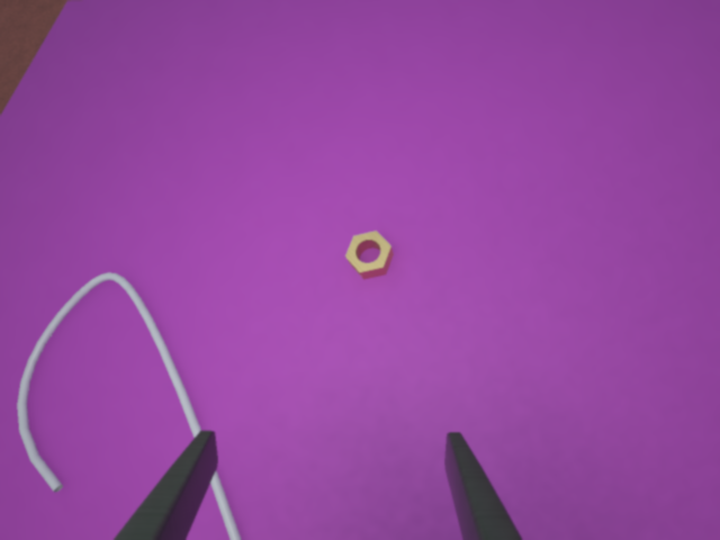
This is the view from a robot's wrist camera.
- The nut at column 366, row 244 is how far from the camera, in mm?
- 348 millimeters.
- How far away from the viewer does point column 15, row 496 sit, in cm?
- 33.8 centimeters.
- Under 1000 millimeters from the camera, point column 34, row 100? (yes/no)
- Yes.
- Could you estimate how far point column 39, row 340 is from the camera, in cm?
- 37.9 centimeters.
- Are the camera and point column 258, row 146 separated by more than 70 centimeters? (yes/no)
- No.
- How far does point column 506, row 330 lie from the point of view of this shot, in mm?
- 311 millimeters.
